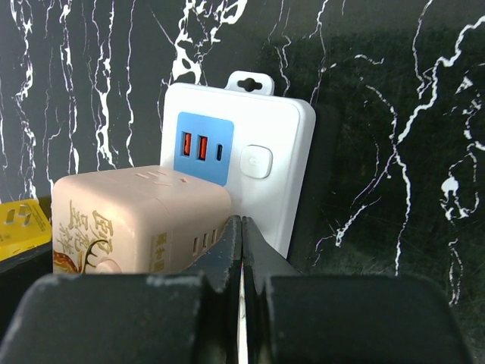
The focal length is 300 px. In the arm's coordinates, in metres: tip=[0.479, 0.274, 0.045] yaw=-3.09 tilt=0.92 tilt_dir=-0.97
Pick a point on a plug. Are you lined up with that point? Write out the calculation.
Plug: at (150, 219)
Where the gripper would land if it went straight down: (242, 223)
Gap right in the image ≈ -0.001 m
Gap up in the image ≈ 0.013 m
Image right, in the arm's axes = (cos(yaw), sin(yaw)) = (cos(-3.09), sin(-3.09)) = (-0.999, -0.052)
Image up, in the arm's axes = (-sin(yaw), cos(yaw)) = (0.052, -0.999)
Move = gap right × image right + gap up × image up = -0.001 × (-0.999, -0.052) + 0.013 × (0.052, -0.999) = (0.002, -0.013) m
Goal = tip + move = (0.479, 0.274) + (0.002, -0.013) = (0.481, 0.261) m
Length of the move = √(0.002² + (-0.013)²) = 0.013 m
Lined up (within 0.02 m)? 0.013 < 0.02, so yes
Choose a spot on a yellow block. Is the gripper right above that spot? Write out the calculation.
Yellow block: at (26, 229)
Where the gripper would land if it went straight down: (242, 223)
Gap right in the image ≈ -0.316 m
Gap up in the image ≈ -0.054 m
Image right, in the arm's axes = (cos(yaw), sin(yaw)) = (cos(-3.09), sin(-3.09)) = (-0.999, -0.052)
Image up, in the arm's axes = (-sin(yaw), cos(yaw)) = (0.052, -0.999)
Move = gap right × image right + gap up × image up = -0.316 × (-0.999, -0.052) + (-0.054) × (0.052, -0.999) = (0.313, 0.070) m
Goal = tip + move = (0.479, 0.274) + (0.313, 0.070) = (0.792, 0.344) m
Length of the move = √(0.313² + 0.070²) = 0.321 m
Lined up (within 0.02 m)? 0.321 ≥ 0.02, so no
